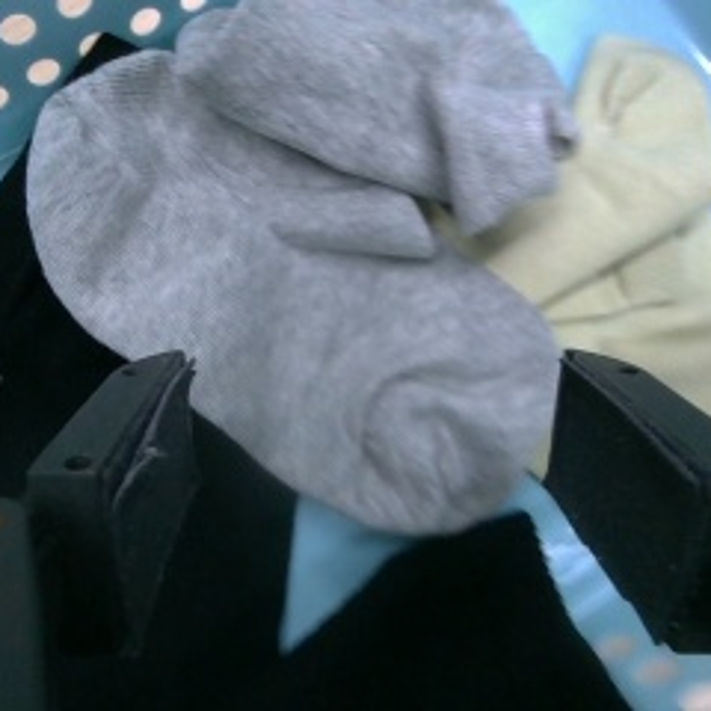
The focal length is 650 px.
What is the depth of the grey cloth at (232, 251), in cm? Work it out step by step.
True size ≈ 14.9 cm
Edges: (44, 107), (519, 472)
Apparent size = √((519 − 44)² + (472 − 107)²) = 599 px
Distance from the camera = focal length × true size ÷ apparent size = 650 × 14.9 ÷ 599 = 16.2 cm
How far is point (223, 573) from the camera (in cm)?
16.1
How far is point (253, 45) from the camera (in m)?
0.149
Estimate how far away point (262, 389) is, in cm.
15.6
